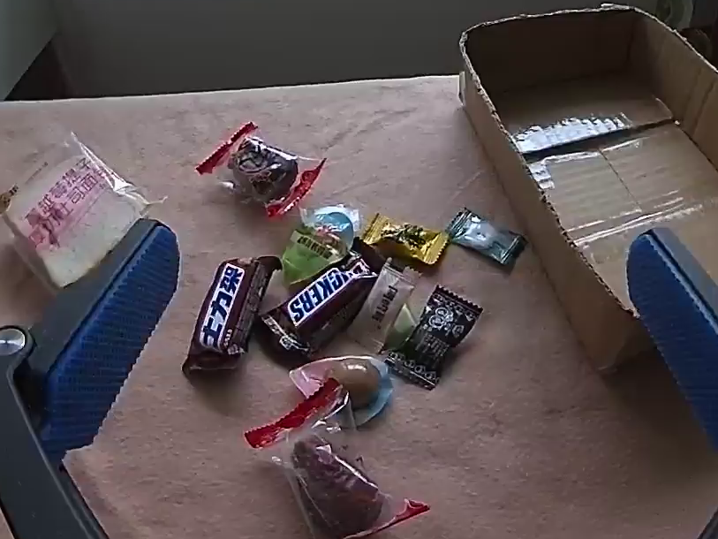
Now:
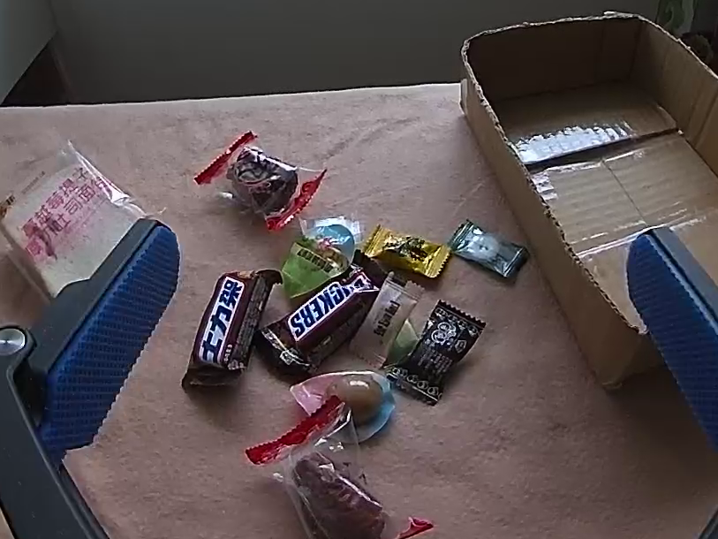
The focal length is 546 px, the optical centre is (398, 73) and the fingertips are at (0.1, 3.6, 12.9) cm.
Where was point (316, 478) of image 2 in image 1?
[313, 459]
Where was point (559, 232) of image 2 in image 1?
[556, 221]
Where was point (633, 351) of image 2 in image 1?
[627, 335]
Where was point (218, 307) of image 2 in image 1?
[218, 293]
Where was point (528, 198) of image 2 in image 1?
[525, 187]
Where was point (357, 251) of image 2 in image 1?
[356, 238]
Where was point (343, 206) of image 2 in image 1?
[341, 194]
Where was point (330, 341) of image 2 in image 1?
[329, 326]
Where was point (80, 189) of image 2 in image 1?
[83, 179]
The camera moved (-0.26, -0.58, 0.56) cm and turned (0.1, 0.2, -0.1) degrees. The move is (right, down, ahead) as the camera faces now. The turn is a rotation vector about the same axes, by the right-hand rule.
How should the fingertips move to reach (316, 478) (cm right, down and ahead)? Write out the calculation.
In image 1: (313, 459)
Lens distortion: too large to triangulate
Depth ~ 17.4 cm
Right of the camera ~ -3.3 cm
Down from the camera ~ 16.4 cm
Offset = (right, down, depth) - fingertips = (-3.3, 16.4, 17.4) - (0.1, 3.6, 12.9) = (-3.4, 12.8, 4.5) cm
Between the fingers? no
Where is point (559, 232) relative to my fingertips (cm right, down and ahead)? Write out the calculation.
In image 1: (556, 221)
Lens distortion: too large to triangulate
Depth ~ 24.4 cm
Right of the camera ~ 7.7 cm
Down from the camera ~ 7.6 cm
Offset = (right, down, depth) - fingertips = (7.7, 7.6, 24.4) - (0.1, 3.6, 12.9) = (7.6, 4.0, 11.5) cm
Between the fingers? no
